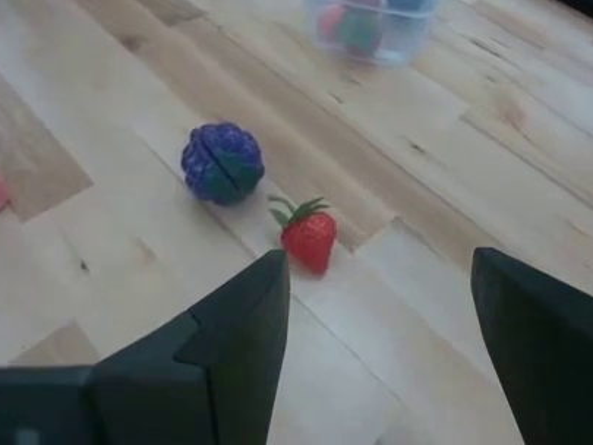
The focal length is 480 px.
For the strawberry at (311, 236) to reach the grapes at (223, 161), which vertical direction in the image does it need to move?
up
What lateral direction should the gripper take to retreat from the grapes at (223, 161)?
right
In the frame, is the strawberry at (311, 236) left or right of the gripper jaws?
left
